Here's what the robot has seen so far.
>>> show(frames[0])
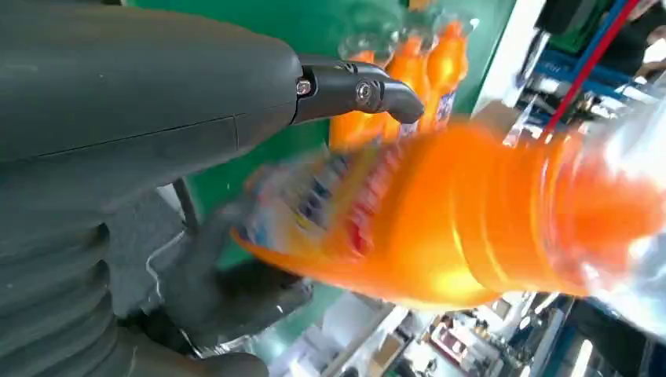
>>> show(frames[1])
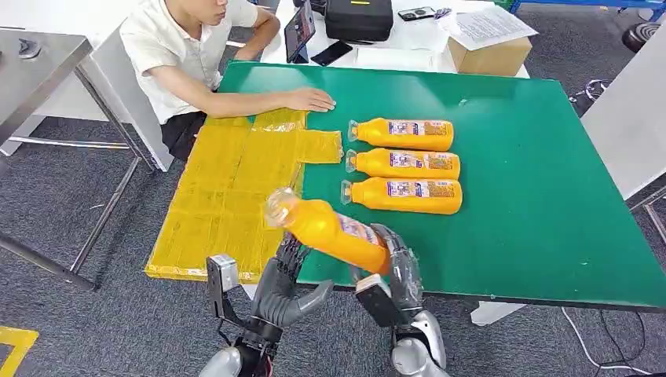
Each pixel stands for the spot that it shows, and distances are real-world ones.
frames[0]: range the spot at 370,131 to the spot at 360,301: 61.2 in
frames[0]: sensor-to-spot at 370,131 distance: 17.0 in
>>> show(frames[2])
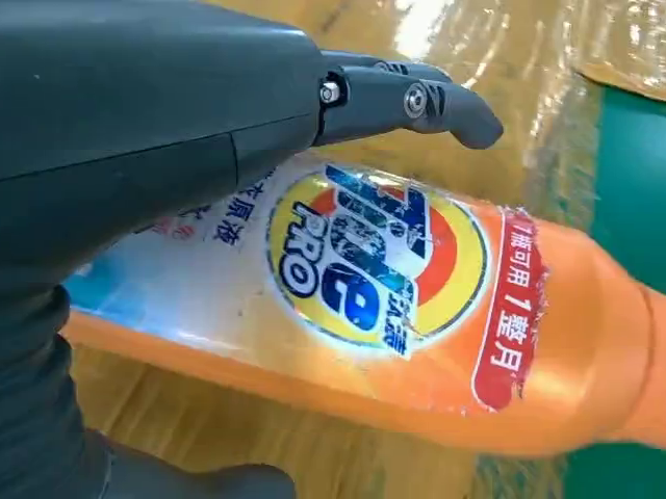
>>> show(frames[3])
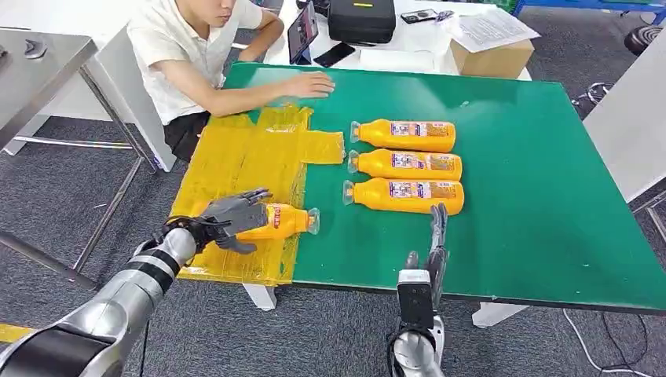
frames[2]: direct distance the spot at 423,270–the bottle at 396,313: 0.6 in
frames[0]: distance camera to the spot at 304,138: 18.1 in
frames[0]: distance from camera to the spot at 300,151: 18.3 in
